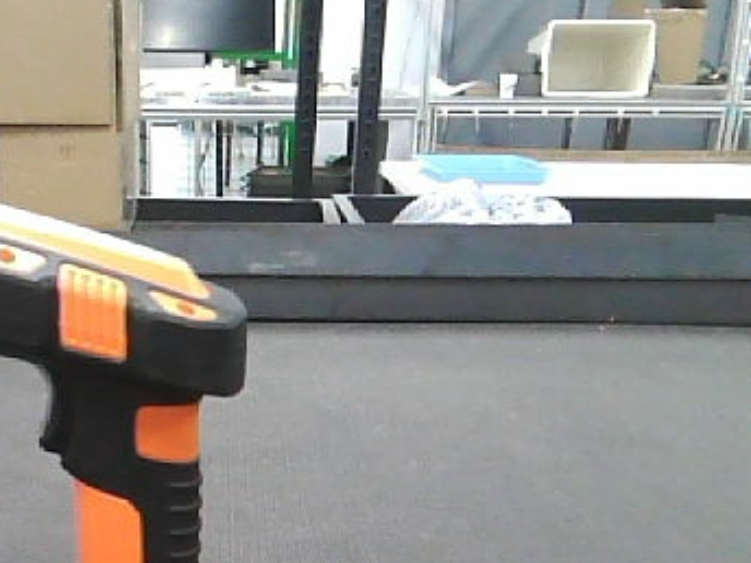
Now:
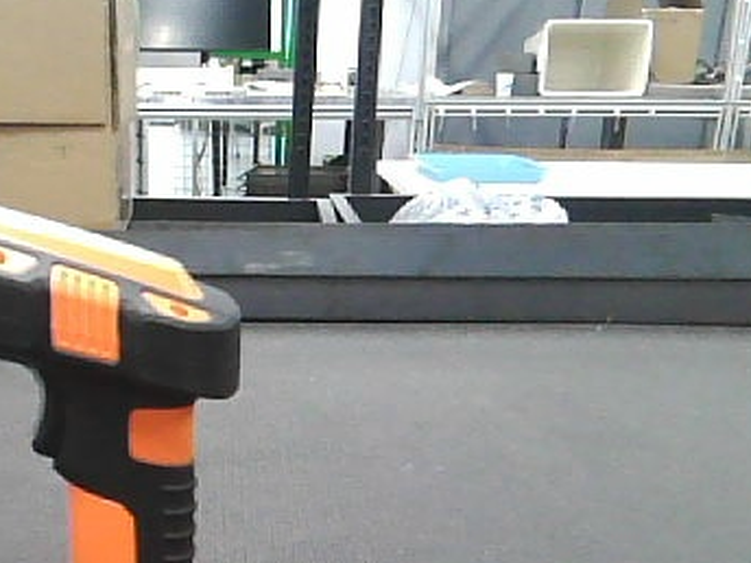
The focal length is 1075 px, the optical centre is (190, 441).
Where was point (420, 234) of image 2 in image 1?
[423, 234]
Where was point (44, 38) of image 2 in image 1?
[49, 39]
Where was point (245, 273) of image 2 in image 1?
[250, 273]
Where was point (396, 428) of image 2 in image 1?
[399, 427]
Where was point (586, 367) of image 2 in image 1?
[589, 367]
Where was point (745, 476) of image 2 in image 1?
[747, 475]
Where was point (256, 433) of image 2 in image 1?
[260, 432]
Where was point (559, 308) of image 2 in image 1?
[563, 308]
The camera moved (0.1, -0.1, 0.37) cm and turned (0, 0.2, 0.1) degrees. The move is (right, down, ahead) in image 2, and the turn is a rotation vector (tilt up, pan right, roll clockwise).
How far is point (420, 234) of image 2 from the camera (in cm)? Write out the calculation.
Same point in image 1: (423, 234)
Lens distortion: small
Corrected for the turn = (423, 234) rotated by (0, -0.2, -0.1) degrees = (419, 234)
Disparity in x = 419 - 420 = -1 px, too small to triangulate
Estimated depth ≈ 95.6 cm
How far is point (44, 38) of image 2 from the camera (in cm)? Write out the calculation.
Same point in image 1: (49, 39)
Lens distortion: small
Corrected for the turn = (49, 39) rotated by (0, -0.2, -0.1) degrees = (44, 39)
Disparity in y = 39 - 38 = 1 px, too small to triangulate
Estimated depth ≈ 94.5 cm
